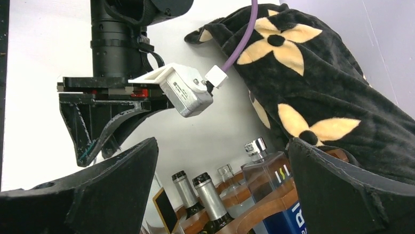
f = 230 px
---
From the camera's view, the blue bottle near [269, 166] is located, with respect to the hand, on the right.
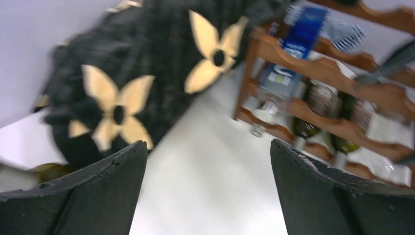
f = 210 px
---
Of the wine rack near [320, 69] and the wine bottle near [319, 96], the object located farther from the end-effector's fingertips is the wine bottle.
